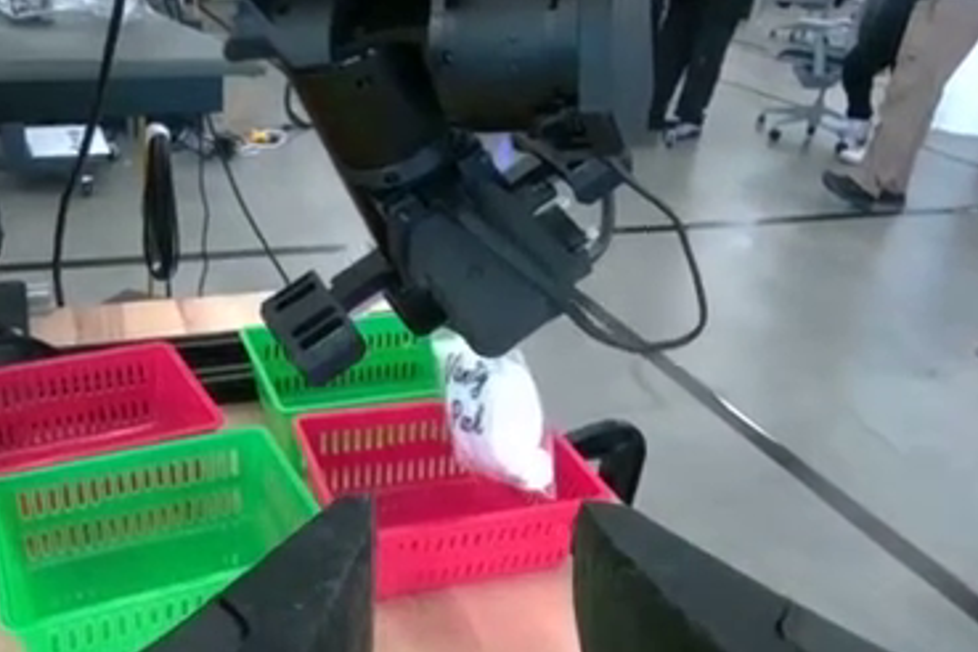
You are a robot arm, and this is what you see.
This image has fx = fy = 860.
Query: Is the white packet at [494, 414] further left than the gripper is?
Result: no
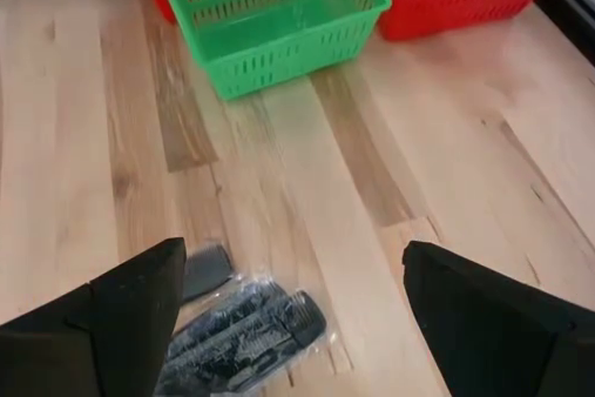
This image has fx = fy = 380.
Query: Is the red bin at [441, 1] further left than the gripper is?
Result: no
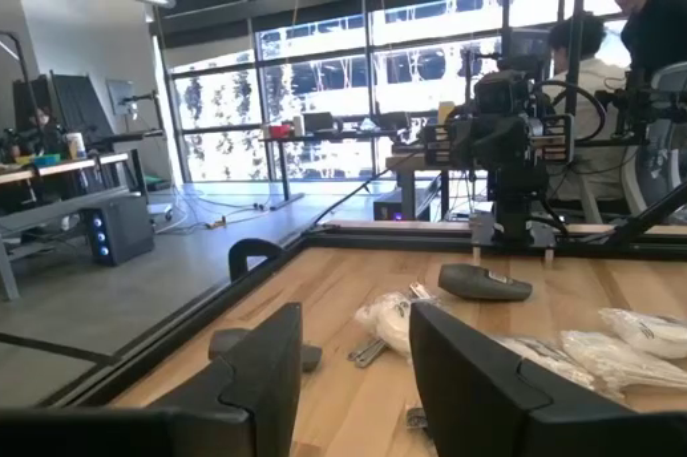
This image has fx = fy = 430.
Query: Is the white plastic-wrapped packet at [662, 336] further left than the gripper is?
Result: no
